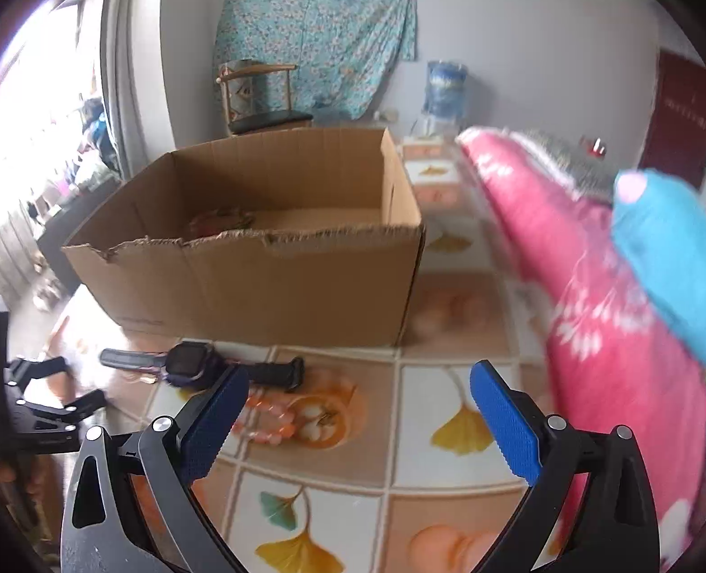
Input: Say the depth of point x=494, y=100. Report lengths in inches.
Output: 54.7 in
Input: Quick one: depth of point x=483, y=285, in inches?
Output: 9.8 in
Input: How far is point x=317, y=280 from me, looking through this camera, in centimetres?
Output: 15.7 cm
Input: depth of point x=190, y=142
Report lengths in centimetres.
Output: 135.7 cm
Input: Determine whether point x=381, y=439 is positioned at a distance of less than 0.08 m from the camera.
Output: no
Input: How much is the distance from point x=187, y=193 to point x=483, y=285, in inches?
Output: 16.0 in
